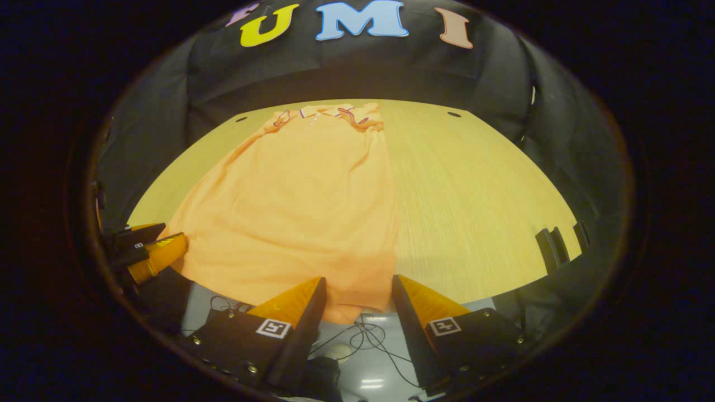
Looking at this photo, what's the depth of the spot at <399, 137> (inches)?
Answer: 13.5
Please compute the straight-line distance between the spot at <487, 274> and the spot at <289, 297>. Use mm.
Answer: 194
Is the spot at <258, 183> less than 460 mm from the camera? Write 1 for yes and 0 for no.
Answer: 1
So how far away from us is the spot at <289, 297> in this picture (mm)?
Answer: 102
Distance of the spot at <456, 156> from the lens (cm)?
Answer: 29.6
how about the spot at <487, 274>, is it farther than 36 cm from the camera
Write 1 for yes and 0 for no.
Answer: 0
